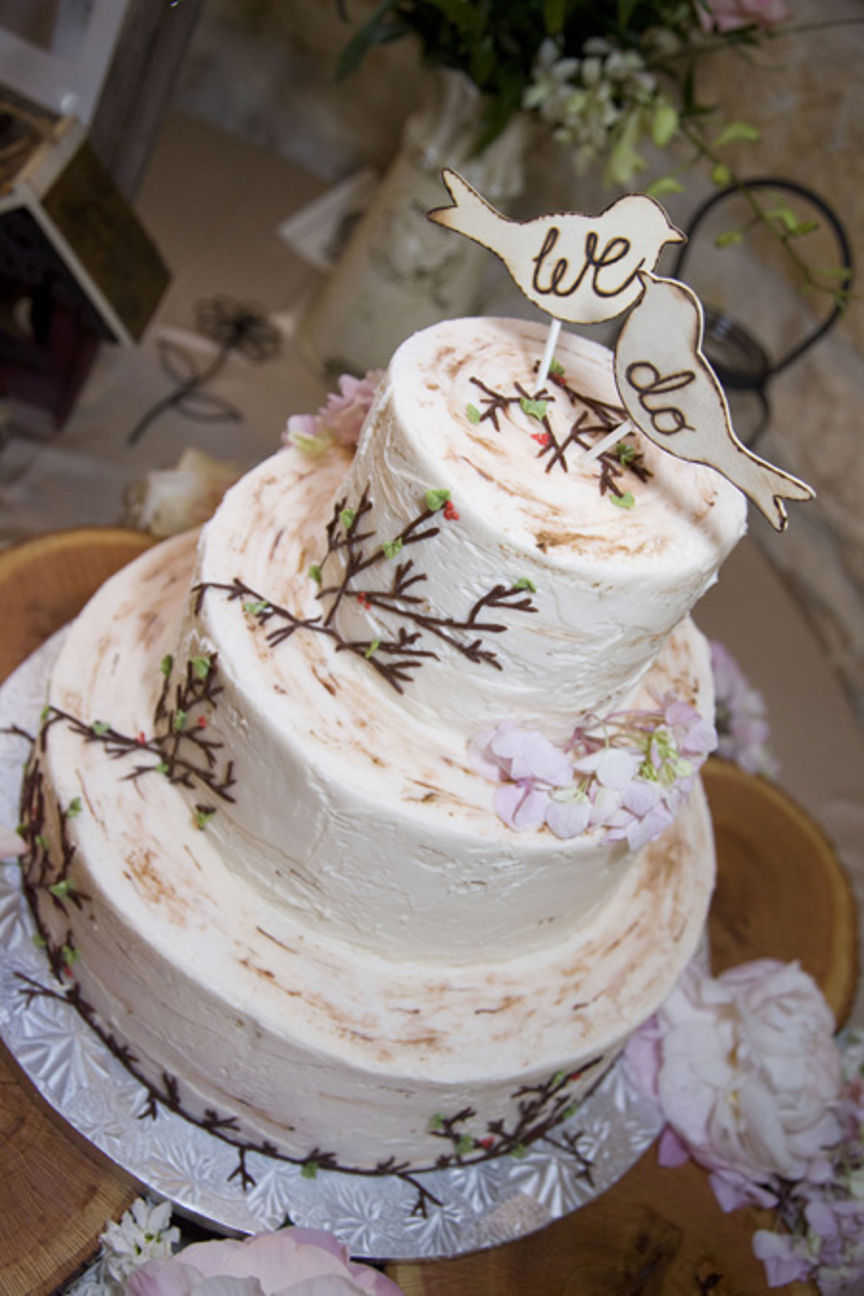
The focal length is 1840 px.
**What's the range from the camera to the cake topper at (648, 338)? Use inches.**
26.1 inches or so.

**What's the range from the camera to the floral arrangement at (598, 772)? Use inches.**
28.2 inches or so.

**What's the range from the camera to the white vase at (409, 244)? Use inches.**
48.0 inches or so.

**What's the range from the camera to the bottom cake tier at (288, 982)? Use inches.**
29.1 inches or so.

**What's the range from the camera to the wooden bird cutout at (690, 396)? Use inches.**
26.0 inches or so.

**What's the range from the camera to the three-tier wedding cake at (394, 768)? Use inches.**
28.0 inches or so.

